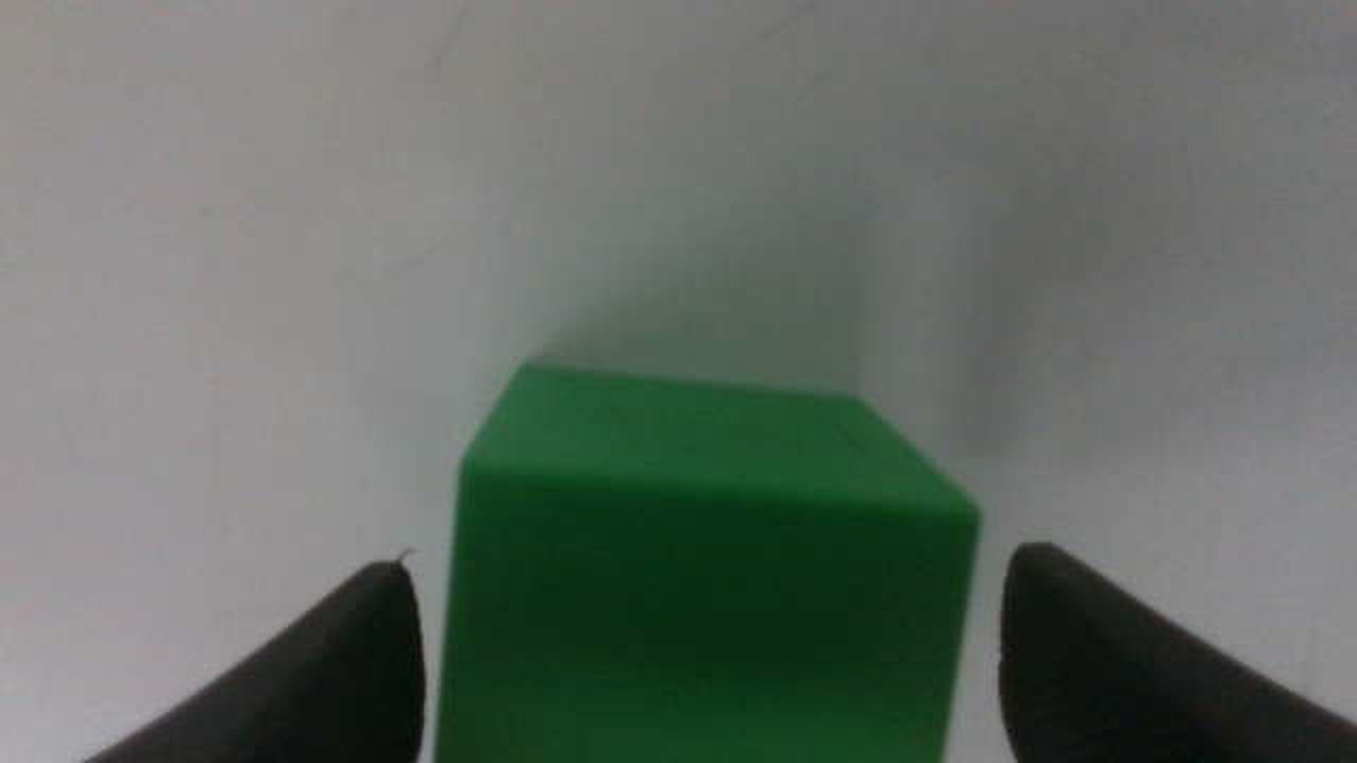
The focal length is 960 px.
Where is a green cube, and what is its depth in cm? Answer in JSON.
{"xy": [711, 573], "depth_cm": 10.0}
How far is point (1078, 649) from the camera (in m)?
0.099
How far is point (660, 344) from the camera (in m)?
0.141
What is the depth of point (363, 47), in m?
0.132
